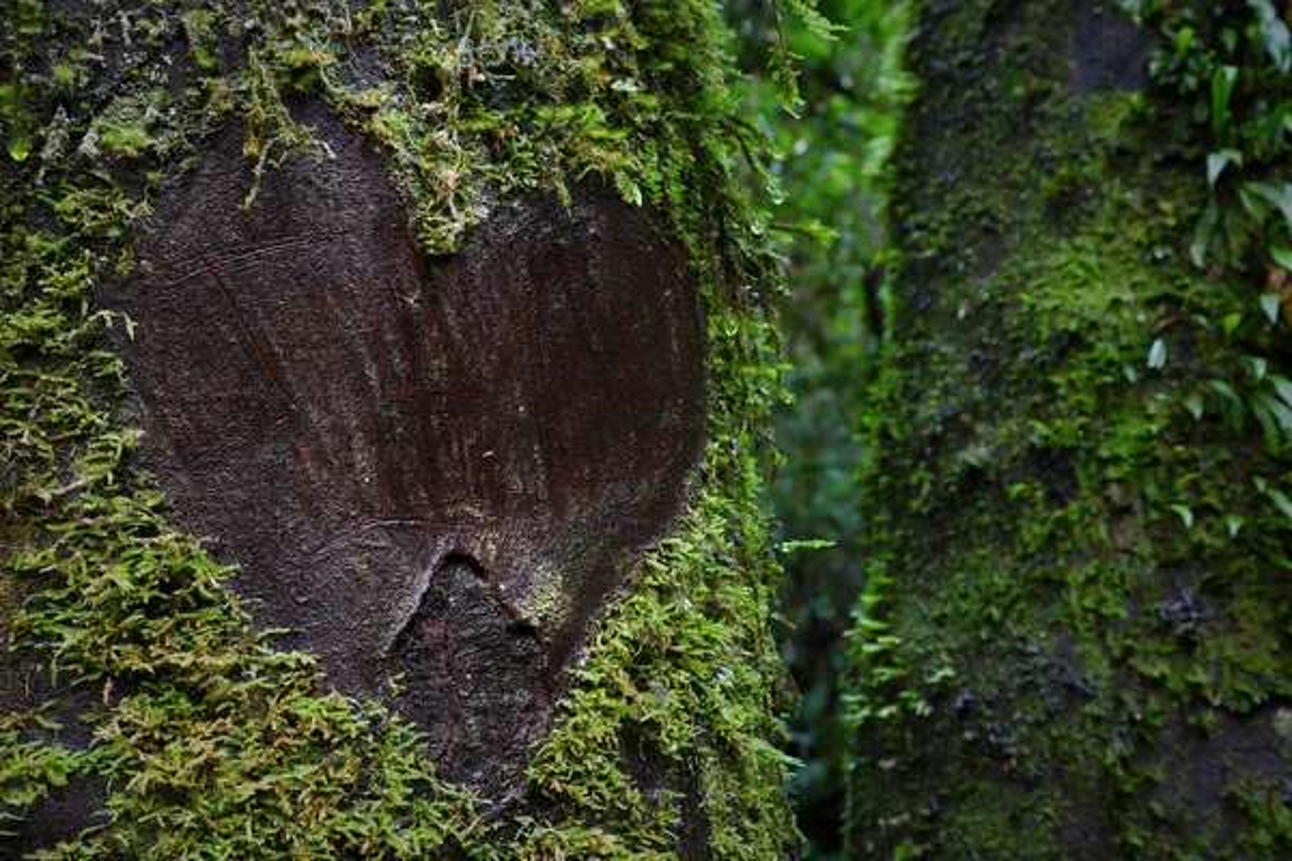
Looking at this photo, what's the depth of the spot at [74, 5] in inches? 20.7
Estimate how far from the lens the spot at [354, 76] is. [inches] 21.4
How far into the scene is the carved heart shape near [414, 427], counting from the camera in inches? 21.3
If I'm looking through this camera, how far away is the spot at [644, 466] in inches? 22.9
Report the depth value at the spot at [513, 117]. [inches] 22.2
